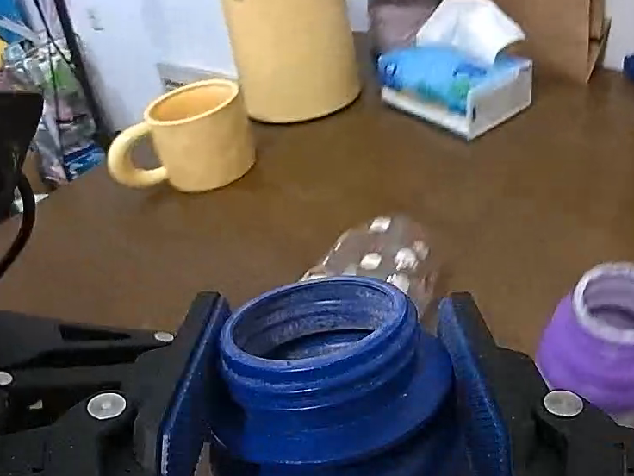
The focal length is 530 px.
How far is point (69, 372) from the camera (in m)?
0.132
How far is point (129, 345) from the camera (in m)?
0.159
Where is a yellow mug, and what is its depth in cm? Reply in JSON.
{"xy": [195, 126], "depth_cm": 45.8}
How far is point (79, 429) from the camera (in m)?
0.069
